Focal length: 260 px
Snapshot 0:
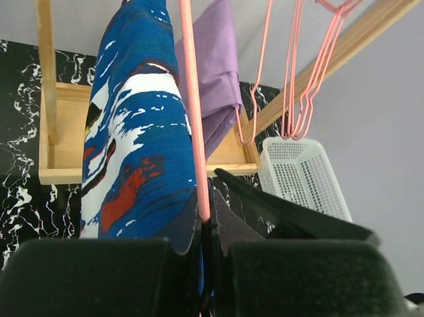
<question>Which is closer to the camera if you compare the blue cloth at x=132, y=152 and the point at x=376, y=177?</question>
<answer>Pretty sure it's the blue cloth at x=132, y=152.</answer>
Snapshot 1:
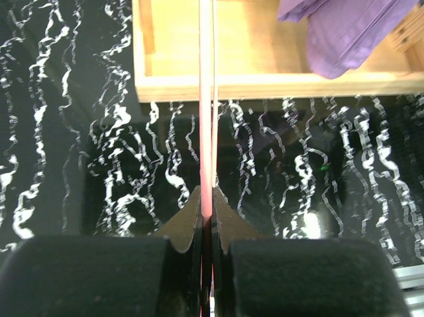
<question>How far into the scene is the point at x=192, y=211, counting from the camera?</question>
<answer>Around 11.3 cm.</answer>
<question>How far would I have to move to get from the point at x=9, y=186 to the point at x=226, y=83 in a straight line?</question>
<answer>35.6 cm or so.</answer>
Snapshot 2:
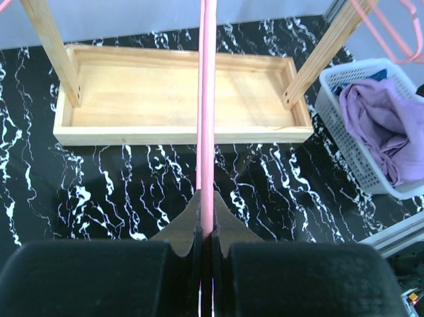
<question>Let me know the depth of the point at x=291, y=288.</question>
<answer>About 3.0 cm.</answer>
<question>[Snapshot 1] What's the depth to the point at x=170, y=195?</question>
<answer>About 39.8 cm.</answer>
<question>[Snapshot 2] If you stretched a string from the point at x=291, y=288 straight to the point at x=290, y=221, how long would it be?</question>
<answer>About 57.5 cm.</answer>
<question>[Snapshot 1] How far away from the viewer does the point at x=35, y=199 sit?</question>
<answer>That's 36.9 cm.</answer>
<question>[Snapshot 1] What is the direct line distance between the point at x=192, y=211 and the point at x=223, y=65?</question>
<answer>It's about 40.9 cm.</answer>
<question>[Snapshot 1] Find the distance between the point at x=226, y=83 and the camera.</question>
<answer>It's roughly 41.1 cm from the lens.</answer>
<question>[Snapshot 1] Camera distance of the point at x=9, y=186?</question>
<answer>Roughly 36.9 cm from the viewpoint.</answer>
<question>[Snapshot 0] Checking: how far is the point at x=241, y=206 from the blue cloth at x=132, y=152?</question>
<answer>That's roughly 60.7 cm.</answer>
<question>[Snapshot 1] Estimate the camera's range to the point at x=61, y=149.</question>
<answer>It's 39.3 cm away.</answer>
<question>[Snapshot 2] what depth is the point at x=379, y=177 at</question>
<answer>Its depth is about 53.5 cm.</answer>
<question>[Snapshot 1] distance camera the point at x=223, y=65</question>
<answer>Close to 47.0 cm.</answer>
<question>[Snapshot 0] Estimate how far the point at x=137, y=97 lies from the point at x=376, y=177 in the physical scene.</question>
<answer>The distance is about 80.8 cm.</answer>
